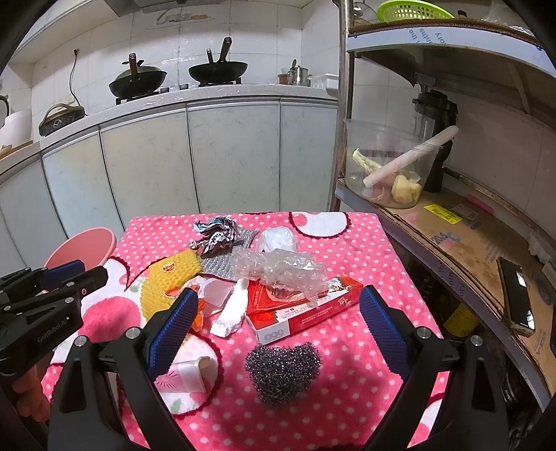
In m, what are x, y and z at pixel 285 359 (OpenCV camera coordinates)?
(0.006, 0.113, 0.161)

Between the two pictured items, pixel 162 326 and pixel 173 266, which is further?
pixel 173 266

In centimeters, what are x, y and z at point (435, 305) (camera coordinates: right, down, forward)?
(47.6, 23.4, 49.0)

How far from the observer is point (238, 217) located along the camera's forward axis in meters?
0.403

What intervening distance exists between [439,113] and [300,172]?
720 millimetres

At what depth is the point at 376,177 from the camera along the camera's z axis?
449 mm

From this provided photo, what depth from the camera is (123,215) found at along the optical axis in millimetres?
794

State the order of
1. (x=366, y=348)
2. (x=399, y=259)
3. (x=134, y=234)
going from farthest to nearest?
(x=134, y=234) → (x=399, y=259) → (x=366, y=348)

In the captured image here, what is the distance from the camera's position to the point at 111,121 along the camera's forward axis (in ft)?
1.888

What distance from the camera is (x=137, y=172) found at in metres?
0.735

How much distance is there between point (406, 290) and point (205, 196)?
34.17 inches

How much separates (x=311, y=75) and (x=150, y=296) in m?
1.445

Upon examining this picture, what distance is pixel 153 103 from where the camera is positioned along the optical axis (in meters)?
0.614

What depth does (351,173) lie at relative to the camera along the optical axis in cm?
50.8

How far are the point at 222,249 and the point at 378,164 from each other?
40.0 centimetres

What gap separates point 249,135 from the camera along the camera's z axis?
0.845 metres

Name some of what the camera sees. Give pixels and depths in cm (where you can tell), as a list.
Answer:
- metal shelf rack [412,250]: 34.7 cm
- clear tub [384,160]
- small paper roll [195,375]: 13.5 cm
- phone [518,298]

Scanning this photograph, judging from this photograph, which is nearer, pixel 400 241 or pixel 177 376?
pixel 177 376
